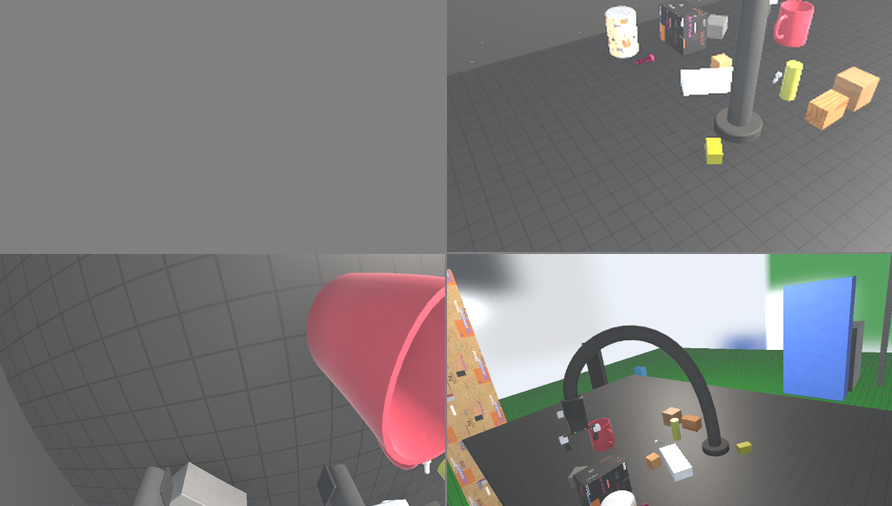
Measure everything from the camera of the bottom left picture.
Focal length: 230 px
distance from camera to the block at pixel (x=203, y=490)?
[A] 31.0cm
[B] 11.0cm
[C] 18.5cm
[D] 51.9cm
C

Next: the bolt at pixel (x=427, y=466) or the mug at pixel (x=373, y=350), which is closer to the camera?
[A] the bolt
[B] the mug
B

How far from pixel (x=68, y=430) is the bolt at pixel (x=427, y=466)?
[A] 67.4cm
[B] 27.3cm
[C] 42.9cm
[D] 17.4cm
C

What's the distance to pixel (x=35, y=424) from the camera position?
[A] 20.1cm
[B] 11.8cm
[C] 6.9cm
A

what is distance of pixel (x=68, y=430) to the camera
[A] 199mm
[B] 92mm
A

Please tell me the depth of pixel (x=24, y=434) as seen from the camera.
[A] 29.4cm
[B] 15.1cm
A

